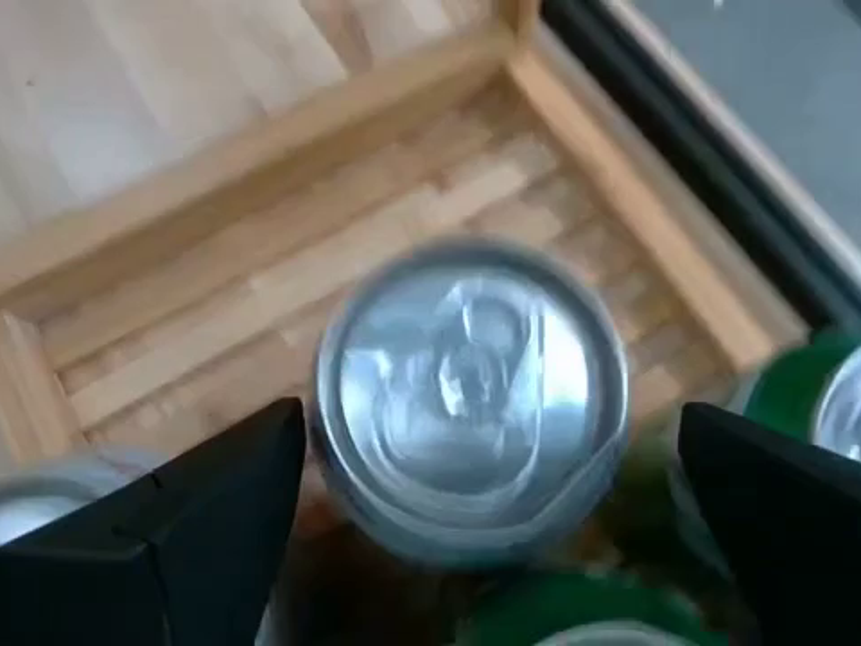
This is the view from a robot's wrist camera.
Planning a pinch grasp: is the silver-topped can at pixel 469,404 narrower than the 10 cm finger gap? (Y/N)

Y.

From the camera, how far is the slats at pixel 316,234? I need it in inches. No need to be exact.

9 in, roughly.

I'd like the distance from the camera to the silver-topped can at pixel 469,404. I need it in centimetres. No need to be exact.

The camera is 10 cm from the silver-topped can at pixel 469,404.

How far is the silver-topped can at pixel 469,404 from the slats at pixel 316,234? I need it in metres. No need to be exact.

Somewhere around 0.16 m.

